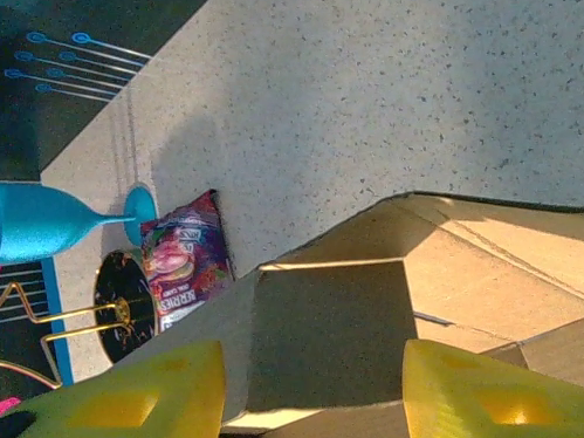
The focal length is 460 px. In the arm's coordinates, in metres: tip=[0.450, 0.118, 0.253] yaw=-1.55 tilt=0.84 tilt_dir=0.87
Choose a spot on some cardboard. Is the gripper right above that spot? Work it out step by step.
Cardboard: at (513, 282)
Going straight down, the gripper lands at: (346, 350)
Gap right in the picture ≈ 0.016 m
Gap up in the picture ≈ 0.009 m
Picture right, in the arm's axes = (cos(yaw), sin(yaw)) = (cos(-1.55), sin(-1.55)) = (0.021, -1.000)
Picture up, in the arm's axes = (-sin(yaw), cos(yaw)) = (1.000, 0.021)
Move = gap right * picture right + gap up * picture up = 0.016 * (0.021, -1.000) + 0.009 * (1.000, 0.021) = (0.009, -0.016) m
Goal = tip + move = (0.450, 0.118) + (0.009, -0.016) = (0.459, 0.102) m
Distance to move = sqrt(0.009^2 + (-0.016)^2) = 0.018 m
Lined up (within 0.02 m)? 0.018 < 0.02, so yes
